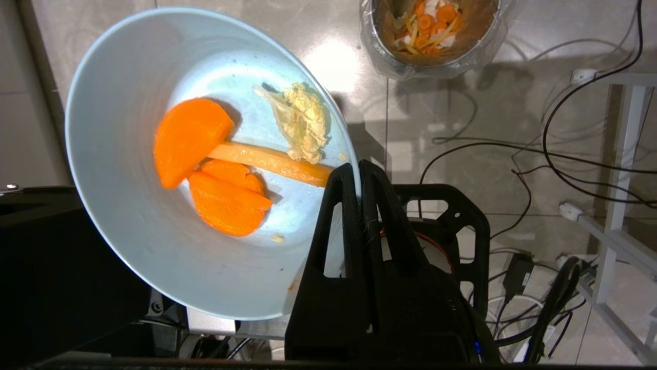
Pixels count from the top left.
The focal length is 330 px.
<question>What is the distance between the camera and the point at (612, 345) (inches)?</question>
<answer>Around 40.3 in.</answer>
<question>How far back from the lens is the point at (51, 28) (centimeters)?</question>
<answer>Its depth is about 93.1 cm.</answer>
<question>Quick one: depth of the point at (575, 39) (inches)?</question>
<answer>The camera is 29.6 in from the point at (575, 39).</answer>
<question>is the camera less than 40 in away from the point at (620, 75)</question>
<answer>Yes</answer>
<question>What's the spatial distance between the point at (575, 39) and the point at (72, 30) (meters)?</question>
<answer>It's about 1.300 m.</answer>
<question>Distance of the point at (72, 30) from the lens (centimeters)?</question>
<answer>About 92.2 cm.</answer>
